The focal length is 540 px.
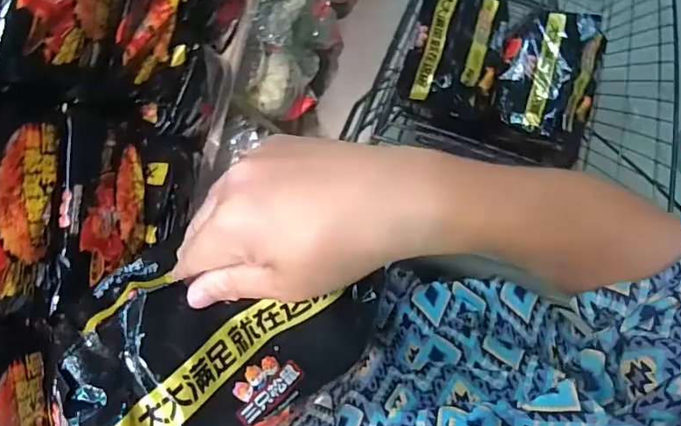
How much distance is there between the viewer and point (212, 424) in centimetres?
28.4

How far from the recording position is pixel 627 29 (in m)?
0.828

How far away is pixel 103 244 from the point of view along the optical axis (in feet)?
1.640

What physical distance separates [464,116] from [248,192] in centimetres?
51.9

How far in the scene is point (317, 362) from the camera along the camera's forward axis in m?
0.319

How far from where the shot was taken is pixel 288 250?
0.806ft

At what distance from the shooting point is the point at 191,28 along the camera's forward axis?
1.952 ft

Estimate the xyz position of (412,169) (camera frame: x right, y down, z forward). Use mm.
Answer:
(34, -21, 252)

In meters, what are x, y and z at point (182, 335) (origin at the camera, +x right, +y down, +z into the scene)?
(-0.089, 0.065, 0.284)

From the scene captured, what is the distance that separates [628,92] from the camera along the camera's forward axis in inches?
30.98

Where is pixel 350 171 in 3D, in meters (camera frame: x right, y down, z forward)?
(0.005, -0.019, 0.249)

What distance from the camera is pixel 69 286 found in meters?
0.466

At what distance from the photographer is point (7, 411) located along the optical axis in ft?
1.299
